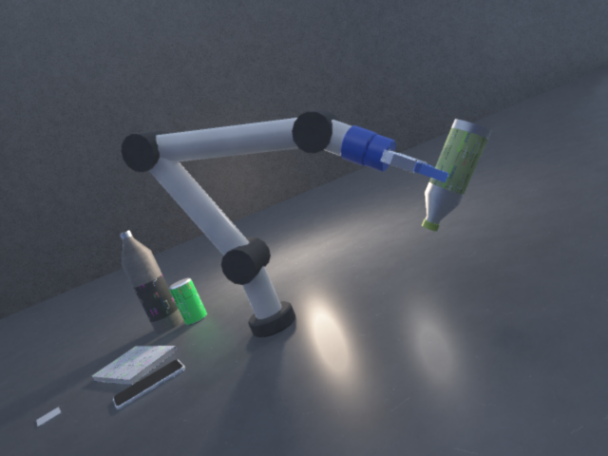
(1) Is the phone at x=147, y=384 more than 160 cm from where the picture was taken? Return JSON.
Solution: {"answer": false}
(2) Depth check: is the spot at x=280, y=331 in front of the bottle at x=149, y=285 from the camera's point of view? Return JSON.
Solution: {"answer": true}
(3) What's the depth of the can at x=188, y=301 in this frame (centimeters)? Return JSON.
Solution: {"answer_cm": 118.7}
